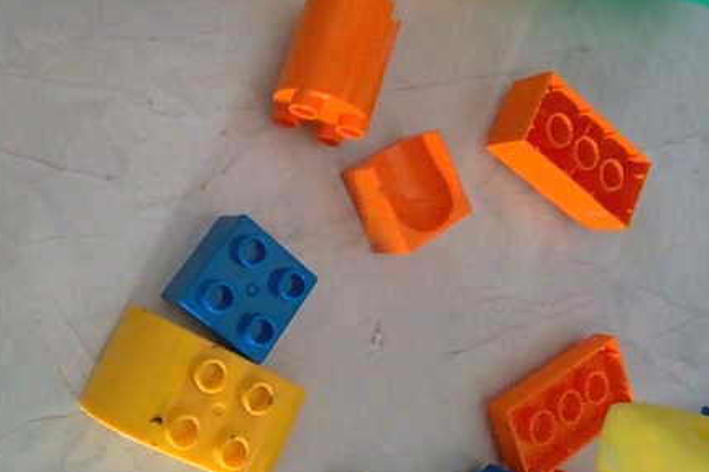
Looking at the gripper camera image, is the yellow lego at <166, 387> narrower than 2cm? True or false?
False
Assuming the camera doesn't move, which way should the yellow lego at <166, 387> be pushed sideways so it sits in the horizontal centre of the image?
right
